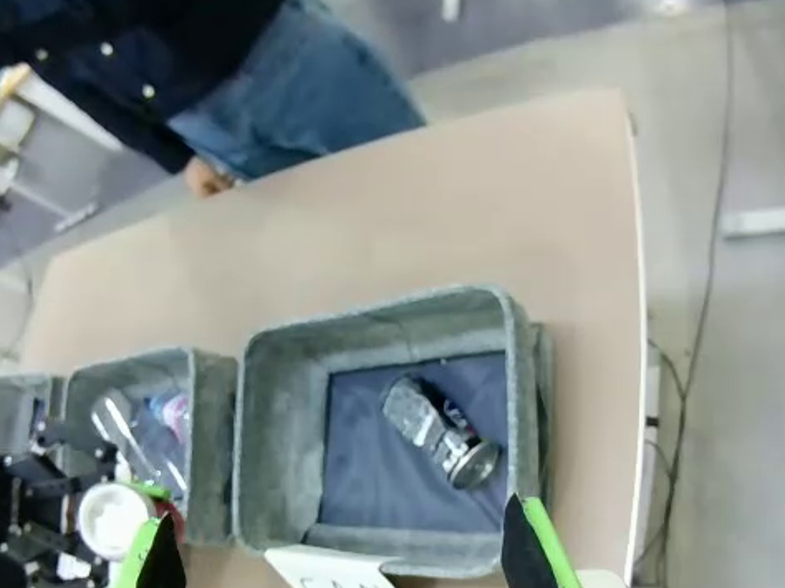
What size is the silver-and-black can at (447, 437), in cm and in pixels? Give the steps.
True size ≈ 11.9 cm
Edge pixels: (394, 384), (487, 477)
Apparent size = √((487 - 394)² + (477 - 384)²) = 132 px
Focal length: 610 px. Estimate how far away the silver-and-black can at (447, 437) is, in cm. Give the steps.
Depth = focal length × true size / apparent size = 610 × 11.9 / 132 = 55.0 cm
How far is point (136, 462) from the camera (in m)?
0.835
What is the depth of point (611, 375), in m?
0.476
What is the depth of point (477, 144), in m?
0.630
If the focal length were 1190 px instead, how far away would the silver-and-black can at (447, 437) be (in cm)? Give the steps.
Depth = focal length × true size / apparent size = 1190 × 11.9 / 132 = 107.3 cm
